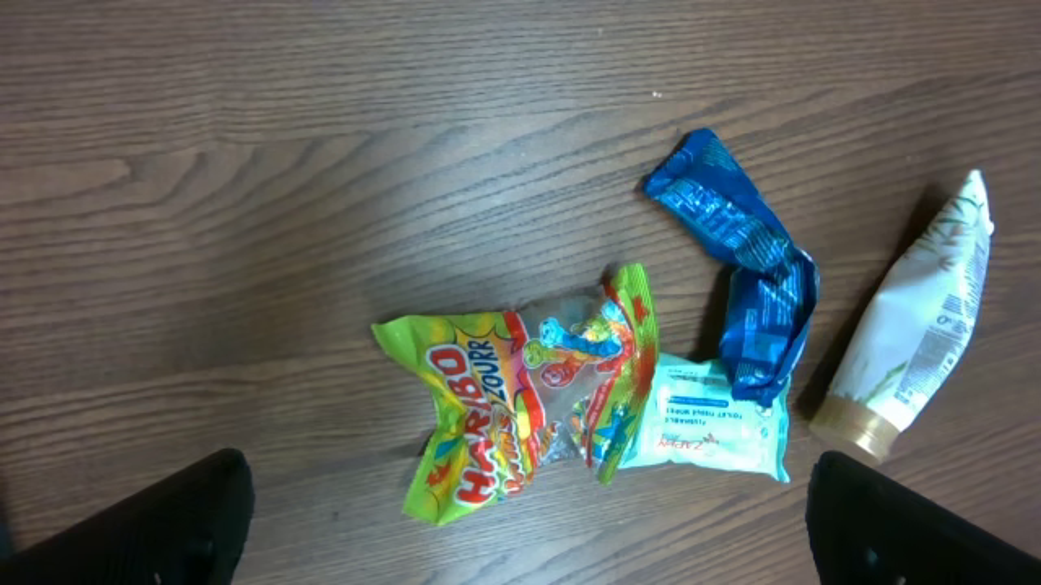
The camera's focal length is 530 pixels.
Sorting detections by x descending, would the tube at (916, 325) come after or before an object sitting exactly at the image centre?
Before.

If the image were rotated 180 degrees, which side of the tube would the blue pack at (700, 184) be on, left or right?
Right.

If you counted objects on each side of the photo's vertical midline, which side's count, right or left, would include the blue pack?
Right.

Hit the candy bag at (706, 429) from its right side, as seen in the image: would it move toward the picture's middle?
Yes.

